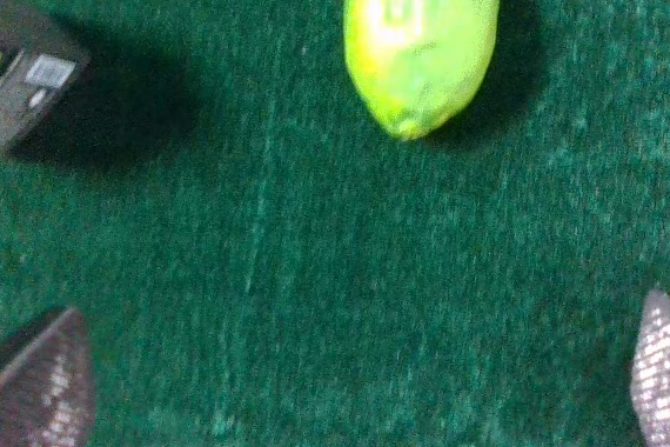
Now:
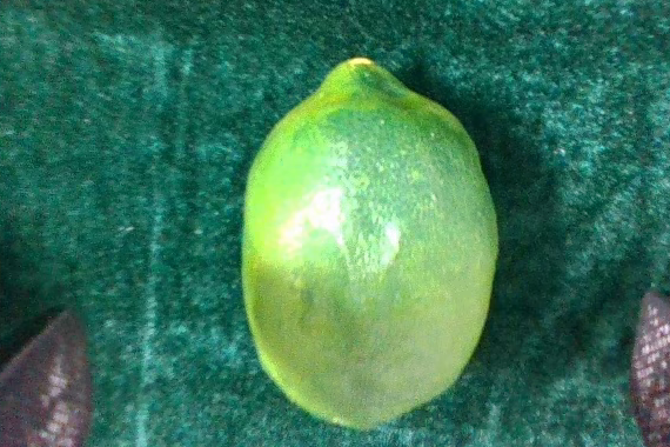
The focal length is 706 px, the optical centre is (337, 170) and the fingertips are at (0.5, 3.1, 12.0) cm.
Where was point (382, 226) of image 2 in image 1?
out of view
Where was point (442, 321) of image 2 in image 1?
[466, 21]
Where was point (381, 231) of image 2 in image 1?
out of view
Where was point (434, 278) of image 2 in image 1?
out of view
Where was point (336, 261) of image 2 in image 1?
out of view
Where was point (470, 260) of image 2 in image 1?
out of view
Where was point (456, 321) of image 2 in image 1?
[474, 26]
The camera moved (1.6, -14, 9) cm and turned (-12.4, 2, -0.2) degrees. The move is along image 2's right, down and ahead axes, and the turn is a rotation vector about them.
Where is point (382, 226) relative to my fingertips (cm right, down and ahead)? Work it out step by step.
In image 1: out of view, so can't triangulate
Estimated depth: about 14.6 cm
Right of the camera = (x - centre x) * depth / focal length = (382 - 337) * 14.6 / 706 = 0.9 cm
Down from the camera = (y - centre y) * depth / focal length = (226 - 170) * 14.6 / 706 = 1.2 cm
Offset = (right, down, depth) - fingertips = (0.9, 1.2, 14.6) - (0.5, 3.1, 12.0) = (0.4, -1.9, 2.6) cm
Would closing now pinch that exact spot? no
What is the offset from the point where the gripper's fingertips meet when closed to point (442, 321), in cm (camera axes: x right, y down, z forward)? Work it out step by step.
In image 1: (466, 21)
Lens distortion: small
With the camera's turn undone = (466, 21) rotated by (12.4, -2, 0.2) degrees = (450, -147)
Parallax in y = -147 - 321 = -468 px
Pixels from centre = -147 - 170 = -317 px
Depth = (focal length * move down - pixels from centre * move ahead) / parallax = (706 * (-14) - (-317) * 9) / (-468) = (-9884 - (-2853)) / (-468) = -7031 / (-468) = 15.0 cm
Right of the camera = (x - centre x) * depth / focal length = (442 - 337) * 15.0 / 706 = 2.2 cm
Down from the camera = (y - centre y) * depth / focal length = (321 - 170) * 15.0 / 706 = 3.2 cm
Offset = (right, down, depth) - fingertips = (2.2, 3.2, 15.0) - (0.5, 3.1, 12.0) = (1.7, 0.1, 3.0) cm
Would closing now pinch that exact spot? no
